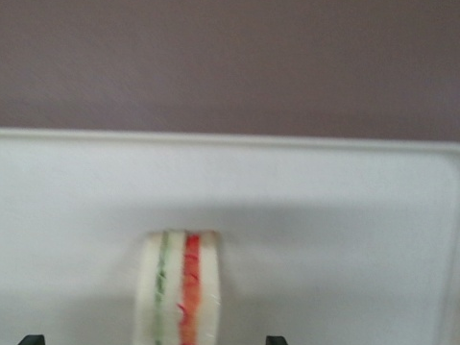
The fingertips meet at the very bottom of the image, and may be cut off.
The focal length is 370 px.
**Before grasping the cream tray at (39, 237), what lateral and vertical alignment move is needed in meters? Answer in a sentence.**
Move 0.091 meters to the left and 0.024 meters up.

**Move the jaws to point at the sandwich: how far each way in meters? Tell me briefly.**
0.008 meters to the right and 0.028 meters down.

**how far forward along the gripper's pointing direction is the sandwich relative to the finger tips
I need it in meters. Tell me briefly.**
0.053 meters in the pointing direction.

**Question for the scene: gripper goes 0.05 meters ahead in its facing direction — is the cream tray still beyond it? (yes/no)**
yes

